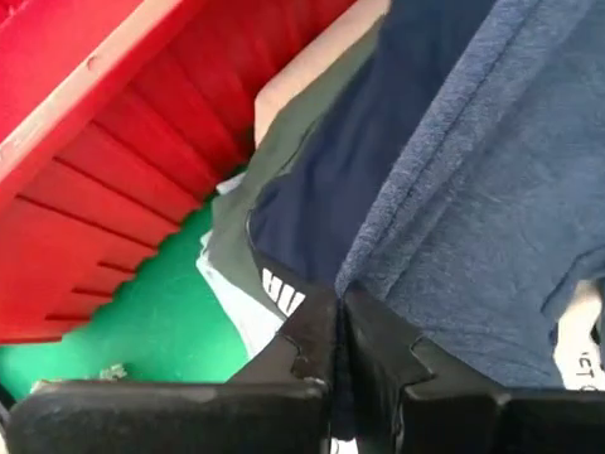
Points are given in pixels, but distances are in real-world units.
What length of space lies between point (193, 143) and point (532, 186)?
24.2 cm

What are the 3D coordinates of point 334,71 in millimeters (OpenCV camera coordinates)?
(24, -119, 315)

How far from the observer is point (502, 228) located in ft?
0.767

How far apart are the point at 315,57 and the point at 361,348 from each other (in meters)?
0.300

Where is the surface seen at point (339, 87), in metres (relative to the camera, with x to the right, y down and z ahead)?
(0.027, -0.103, 0.304)

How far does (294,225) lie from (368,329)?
17.2 centimetres

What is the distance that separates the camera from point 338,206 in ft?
0.824

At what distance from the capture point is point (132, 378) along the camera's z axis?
38.7 centimetres

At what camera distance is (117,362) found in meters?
0.396

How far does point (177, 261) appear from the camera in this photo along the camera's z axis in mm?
410

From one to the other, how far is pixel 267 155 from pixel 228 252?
80 mm

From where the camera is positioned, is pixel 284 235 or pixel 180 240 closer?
pixel 284 235

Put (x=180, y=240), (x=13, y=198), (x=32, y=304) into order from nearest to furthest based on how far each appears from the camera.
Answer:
(x=13, y=198) < (x=32, y=304) < (x=180, y=240)

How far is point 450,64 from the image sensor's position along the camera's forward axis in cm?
26.4

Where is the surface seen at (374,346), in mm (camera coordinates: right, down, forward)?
(12, 21, 71)

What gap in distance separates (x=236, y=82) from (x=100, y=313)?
0.901ft

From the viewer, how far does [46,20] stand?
19.52 inches

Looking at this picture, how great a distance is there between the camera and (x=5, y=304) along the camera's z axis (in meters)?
0.283

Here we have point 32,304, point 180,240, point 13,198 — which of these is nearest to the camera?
point 13,198

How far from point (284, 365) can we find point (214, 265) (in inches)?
10.31

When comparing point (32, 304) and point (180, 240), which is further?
point (180, 240)

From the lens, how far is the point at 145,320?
40.0cm

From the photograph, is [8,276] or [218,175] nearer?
[8,276]
